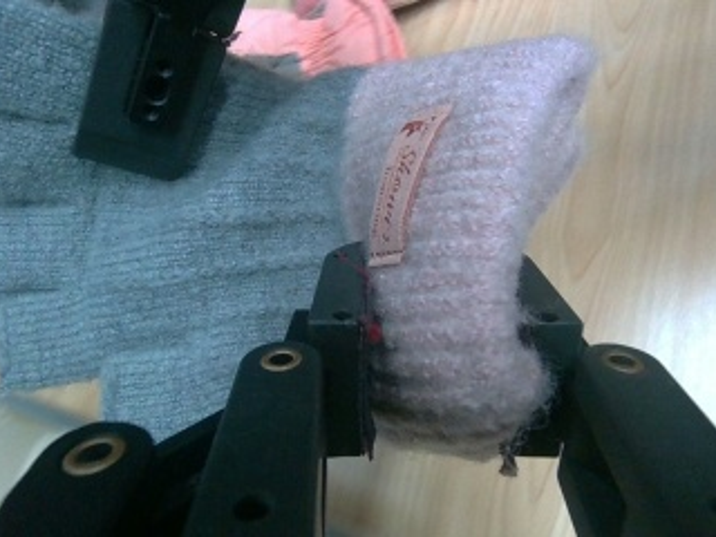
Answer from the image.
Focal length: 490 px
depth to the spot at pixel (72, 410):
31cm
depth to the spot at pixel (625, 112):
28cm
depth to the spot at pixel (276, 106):
13cm
depth to the spot at pixel (446, 426):
8cm
depth to the spot at pixel (692, 377):
21cm
depth to the spot at pixel (623, 280):
24cm
the spot at pixel (509, 361) camera depth:
7cm
3D dist the spot at pixel (276, 106) to the spot at pixel (692, 377):
21cm
